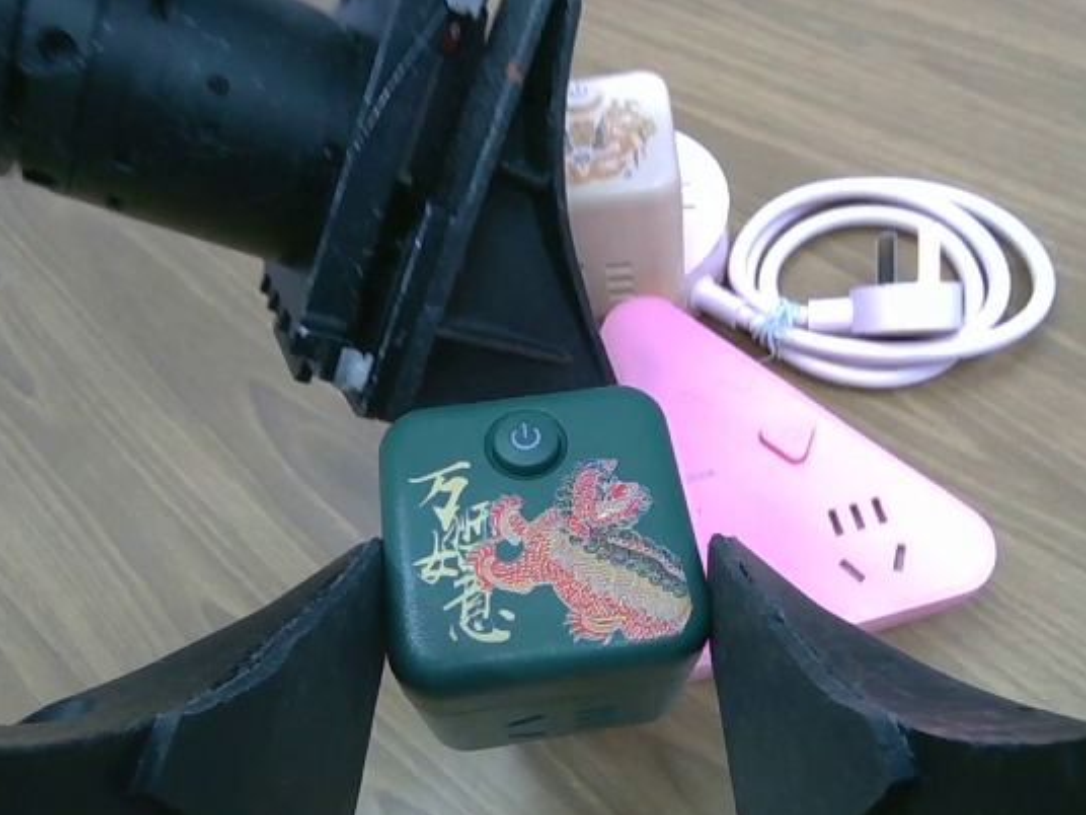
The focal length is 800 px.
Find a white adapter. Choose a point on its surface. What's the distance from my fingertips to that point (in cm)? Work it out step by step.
Where the fingertips would meet: pixel (548, 561), depth ≈ 14.9 cm
White adapter: pixel (621, 138), depth ≈ 22.6 cm
Forward = object depth − fingertip depth = 22.6 − 14.9 = 7.7 cm
Right of the fingertips ≈ 1.8 cm
Down from the fingertips ≈ -10.9 cm
Straight-line distance = √(forward² + right² + down²) = √(7.7² + 1.8² + (-10.9)²) = 13.5 cm
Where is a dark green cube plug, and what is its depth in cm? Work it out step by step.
Position in the image: (548, 593)
Edges: (390, 586), (698, 549)
Size in the image = √((698 − 390)² + (586 − 549)²) = 310 px
True size ≈ 5.3 cm
Distance from the camera = focal length × true size / size in the image = 800 × 5.3 / 310 = 13.7 cm
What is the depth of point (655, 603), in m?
0.133
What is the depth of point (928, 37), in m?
0.374
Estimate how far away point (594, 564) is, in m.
0.136
